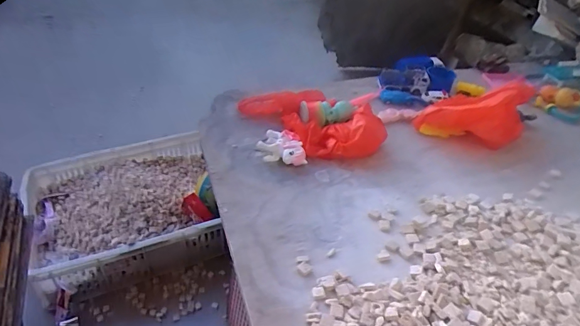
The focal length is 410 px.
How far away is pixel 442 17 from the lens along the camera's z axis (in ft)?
4.810

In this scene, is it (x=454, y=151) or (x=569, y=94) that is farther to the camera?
(x=569, y=94)

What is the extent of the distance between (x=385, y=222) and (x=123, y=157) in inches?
33.86

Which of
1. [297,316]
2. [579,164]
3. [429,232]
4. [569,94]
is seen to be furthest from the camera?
[569,94]

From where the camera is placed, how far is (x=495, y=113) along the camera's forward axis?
2.337 feet

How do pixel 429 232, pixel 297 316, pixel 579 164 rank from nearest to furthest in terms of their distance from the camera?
pixel 297 316 < pixel 429 232 < pixel 579 164

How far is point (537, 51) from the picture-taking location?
1212mm

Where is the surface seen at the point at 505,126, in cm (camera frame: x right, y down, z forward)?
(39.2, -6.7, 74.0)

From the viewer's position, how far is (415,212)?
0.627 metres

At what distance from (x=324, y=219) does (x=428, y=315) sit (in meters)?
0.200

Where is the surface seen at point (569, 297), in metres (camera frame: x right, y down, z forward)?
(0.345, 0.166, 0.502)

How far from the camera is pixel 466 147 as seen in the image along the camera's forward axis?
0.784m

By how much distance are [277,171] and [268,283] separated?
0.223 meters

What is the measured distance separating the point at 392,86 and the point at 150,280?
761mm

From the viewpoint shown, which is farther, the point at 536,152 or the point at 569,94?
the point at 569,94

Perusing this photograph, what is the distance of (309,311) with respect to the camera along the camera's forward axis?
0.484 m

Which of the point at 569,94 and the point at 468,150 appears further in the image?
the point at 569,94

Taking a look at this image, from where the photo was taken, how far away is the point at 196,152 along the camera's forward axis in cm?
128.0

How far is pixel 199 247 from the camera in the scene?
106.7 centimetres

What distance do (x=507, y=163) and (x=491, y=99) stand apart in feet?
0.400

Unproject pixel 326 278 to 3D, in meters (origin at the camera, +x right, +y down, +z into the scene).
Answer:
(0.047, 0.148, 0.518)

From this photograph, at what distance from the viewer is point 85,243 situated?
966 mm

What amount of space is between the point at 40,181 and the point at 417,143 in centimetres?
101.2
